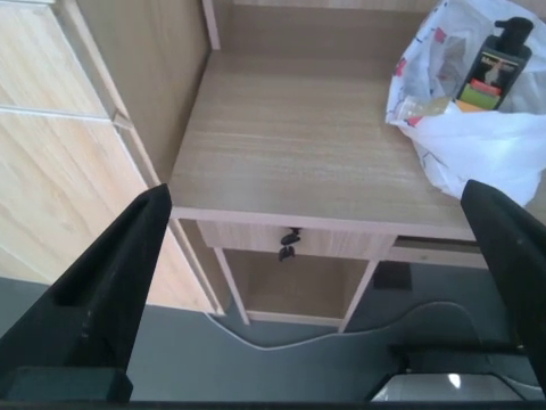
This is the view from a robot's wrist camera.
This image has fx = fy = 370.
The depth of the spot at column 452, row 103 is 18.0 inches.
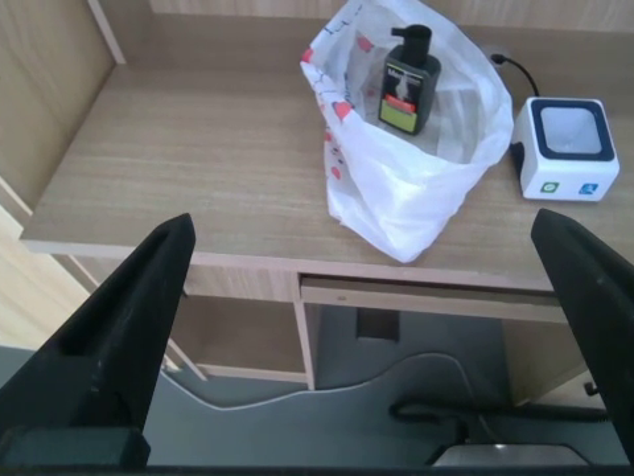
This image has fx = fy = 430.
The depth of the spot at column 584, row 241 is 4.4 inches.
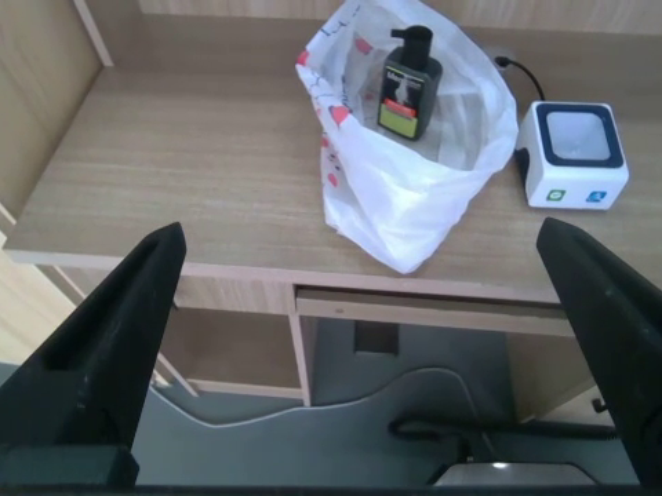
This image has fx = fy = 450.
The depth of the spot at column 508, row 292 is 18.7 inches.
